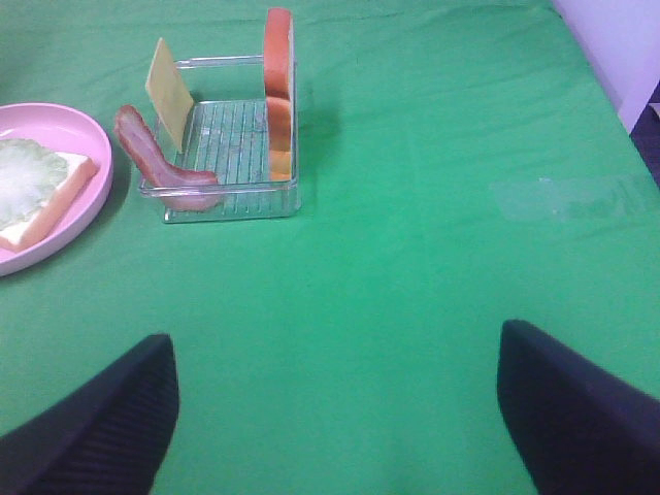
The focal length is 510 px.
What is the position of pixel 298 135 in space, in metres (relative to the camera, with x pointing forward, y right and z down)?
(0.526, -0.032, -0.096)

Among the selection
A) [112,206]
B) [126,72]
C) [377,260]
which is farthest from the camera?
[126,72]

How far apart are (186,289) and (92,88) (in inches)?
12.19

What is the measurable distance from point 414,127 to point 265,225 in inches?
7.56

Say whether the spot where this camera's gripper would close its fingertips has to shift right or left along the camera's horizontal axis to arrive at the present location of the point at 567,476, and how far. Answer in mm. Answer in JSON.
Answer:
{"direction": "right", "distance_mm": 42}

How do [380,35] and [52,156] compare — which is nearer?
[52,156]

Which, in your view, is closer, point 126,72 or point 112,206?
point 112,206

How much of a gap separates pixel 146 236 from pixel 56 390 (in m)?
0.140

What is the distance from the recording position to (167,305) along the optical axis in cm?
40.5

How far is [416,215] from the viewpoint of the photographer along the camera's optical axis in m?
0.457

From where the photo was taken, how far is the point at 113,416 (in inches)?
3.47

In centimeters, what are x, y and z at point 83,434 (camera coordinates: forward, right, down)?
(7.8, -3.7, 3.1)

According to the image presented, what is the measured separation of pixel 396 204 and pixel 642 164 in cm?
23.9

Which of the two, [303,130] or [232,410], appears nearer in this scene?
[232,410]

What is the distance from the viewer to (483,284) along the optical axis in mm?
409

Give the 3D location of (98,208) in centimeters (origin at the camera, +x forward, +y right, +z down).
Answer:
(45.5, -20.3, -1.8)

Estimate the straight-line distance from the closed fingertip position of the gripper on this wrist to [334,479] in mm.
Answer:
237

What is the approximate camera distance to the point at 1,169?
467 millimetres

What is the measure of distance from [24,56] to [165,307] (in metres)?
0.426

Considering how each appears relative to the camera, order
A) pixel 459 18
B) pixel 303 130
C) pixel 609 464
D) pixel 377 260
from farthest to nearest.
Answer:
pixel 459 18 → pixel 303 130 → pixel 377 260 → pixel 609 464

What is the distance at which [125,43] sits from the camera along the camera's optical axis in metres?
0.642

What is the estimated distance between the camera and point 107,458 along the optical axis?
3.38 inches

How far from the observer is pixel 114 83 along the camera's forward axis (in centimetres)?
59.1

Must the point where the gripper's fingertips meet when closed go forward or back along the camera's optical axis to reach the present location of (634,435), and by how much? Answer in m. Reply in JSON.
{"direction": "back", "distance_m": 0.048}

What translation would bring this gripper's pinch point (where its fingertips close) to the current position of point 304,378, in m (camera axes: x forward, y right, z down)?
(0.243, -0.018, 0.074)

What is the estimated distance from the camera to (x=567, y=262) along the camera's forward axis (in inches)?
16.49

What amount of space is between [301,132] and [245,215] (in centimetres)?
12.2
